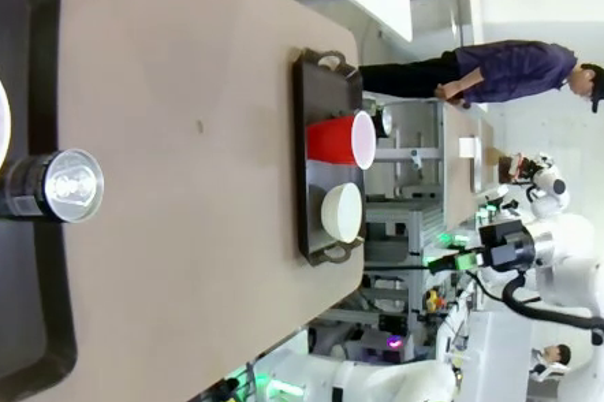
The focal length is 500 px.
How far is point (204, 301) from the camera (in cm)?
74.0
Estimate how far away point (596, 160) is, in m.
4.553
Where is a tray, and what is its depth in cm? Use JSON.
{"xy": [0, 270], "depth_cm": 41.6}
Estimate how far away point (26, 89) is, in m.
0.416
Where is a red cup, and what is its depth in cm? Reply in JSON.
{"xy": [343, 140], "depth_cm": 94.1}
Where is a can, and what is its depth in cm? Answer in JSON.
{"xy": [45, 175], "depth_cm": 35.7}
